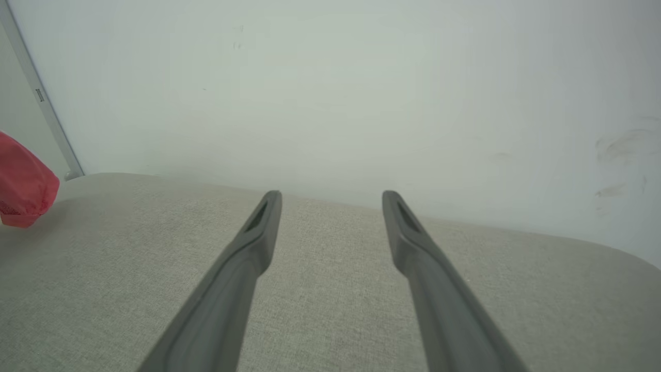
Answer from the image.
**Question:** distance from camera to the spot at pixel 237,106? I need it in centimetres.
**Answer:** 58cm

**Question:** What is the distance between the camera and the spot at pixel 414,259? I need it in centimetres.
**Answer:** 8cm

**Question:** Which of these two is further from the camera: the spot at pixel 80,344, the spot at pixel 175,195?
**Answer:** The spot at pixel 175,195

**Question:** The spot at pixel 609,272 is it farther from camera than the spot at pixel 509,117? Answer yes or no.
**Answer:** No

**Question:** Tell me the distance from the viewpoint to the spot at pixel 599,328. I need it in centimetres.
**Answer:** 23cm

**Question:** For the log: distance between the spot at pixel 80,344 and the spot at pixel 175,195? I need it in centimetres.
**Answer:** 29cm

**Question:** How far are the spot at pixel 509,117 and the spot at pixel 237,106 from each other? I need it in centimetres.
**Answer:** 56cm

